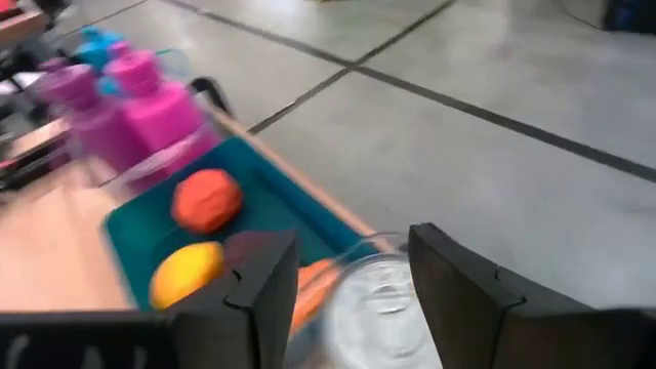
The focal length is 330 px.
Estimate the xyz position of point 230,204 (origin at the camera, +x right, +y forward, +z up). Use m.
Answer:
(-0.110, 0.379, -0.026)

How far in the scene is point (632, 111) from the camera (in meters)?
1.522

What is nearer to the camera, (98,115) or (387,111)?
(98,115)

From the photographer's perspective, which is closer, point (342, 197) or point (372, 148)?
point (342, 197)

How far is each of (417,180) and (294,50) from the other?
5.161ft

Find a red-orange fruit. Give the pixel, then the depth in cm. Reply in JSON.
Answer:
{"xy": [207, 200], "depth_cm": 36.3}

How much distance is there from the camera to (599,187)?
1300 millimetres

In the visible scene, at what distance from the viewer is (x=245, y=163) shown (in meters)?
0.438

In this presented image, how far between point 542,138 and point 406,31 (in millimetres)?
1337

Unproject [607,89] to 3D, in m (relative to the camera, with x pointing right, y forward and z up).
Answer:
(1.403, 1.648, 0.459)

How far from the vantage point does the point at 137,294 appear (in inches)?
12.28

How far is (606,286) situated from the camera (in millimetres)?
1063

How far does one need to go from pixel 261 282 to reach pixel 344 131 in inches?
68.77

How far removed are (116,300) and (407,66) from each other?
2.074 m

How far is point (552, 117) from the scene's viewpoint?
1.589 meters

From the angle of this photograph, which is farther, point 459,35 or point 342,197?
point 459,35

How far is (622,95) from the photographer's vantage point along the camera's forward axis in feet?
5.256

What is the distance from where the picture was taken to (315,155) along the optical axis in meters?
1.705
